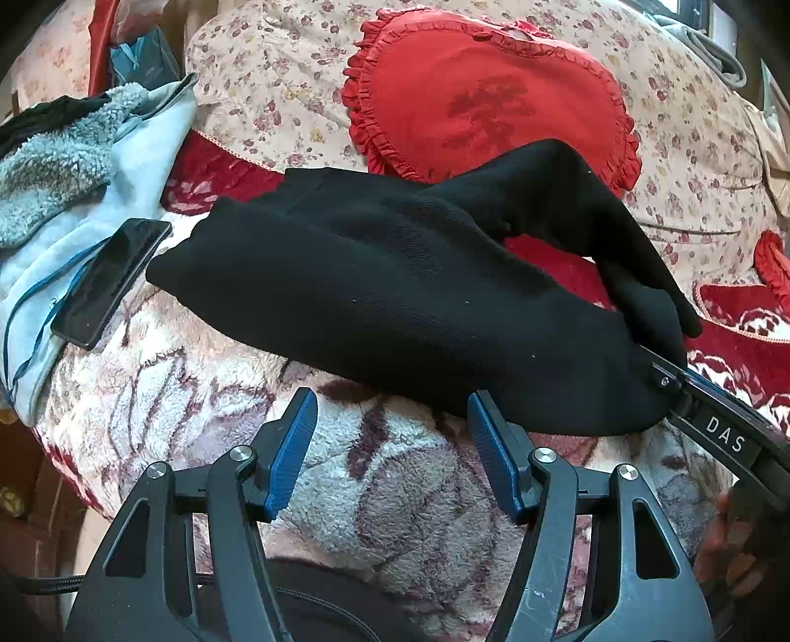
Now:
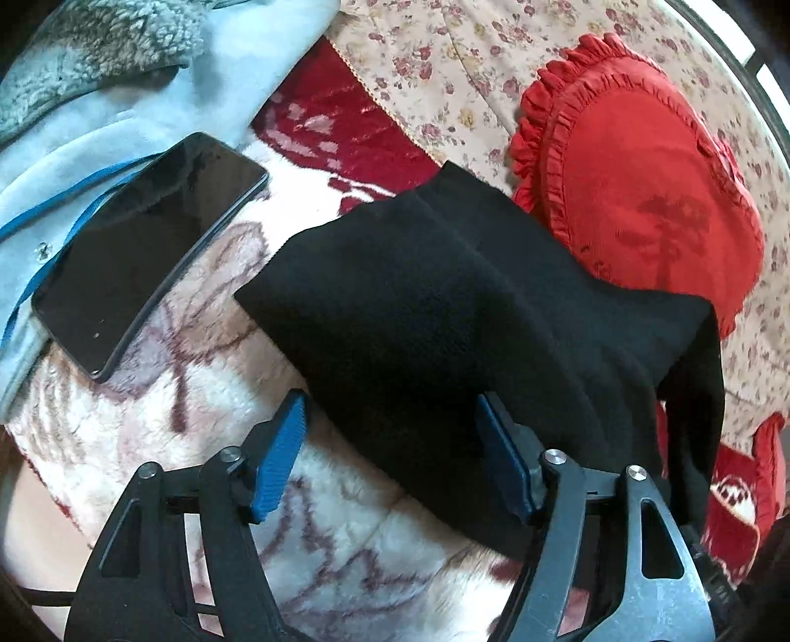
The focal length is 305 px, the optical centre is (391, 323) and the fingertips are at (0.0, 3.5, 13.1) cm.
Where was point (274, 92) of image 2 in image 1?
[167, 179]
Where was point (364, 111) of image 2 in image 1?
[231, 166]
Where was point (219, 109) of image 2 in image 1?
[136, 202]
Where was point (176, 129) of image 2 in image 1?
[115, 221]
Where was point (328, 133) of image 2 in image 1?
[209, 190]
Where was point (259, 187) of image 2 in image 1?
[167, 232]
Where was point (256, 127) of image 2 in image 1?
[164, 205]
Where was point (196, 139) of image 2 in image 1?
[128, 223]
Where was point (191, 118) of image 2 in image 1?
[122, 213]
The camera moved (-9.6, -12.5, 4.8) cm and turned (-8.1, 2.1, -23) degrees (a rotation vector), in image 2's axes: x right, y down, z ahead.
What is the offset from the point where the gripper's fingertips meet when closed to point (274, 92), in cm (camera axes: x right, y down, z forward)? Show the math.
Match in image 1: (167, 179)
Lens distortion: too large to triangulate
Estimated depth ≈ 19.4 cm
Right of the camera ≈ -10.2 cm
Down from the camera ≈ -20.2 cm
From the fingertips = (right, down, depth) - fingertips = (-10.2, -20.2, 19.4) - (0.0, 3.5, 13.1) = (-10.2, -23.7, 6.3) cm
Would closing now pinch that exact spot? no
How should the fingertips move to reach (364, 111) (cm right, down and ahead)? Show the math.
Match in image 1: (231, 166)
Lens distortion: too large to triangulate
Estimated depth ≈ 24.4 cm
Right of the camera ≈ -2.6 cm
Down from the camera ≈ -20.7 cm
From the fingertips = (right, down, depth) - fingertips = (-2.6, -20.7, 24.4) - (0.0, 3.5, 13.1) = (-2.6, -24.2, 11.3) cm
Would closing now pinch that exact spot? no
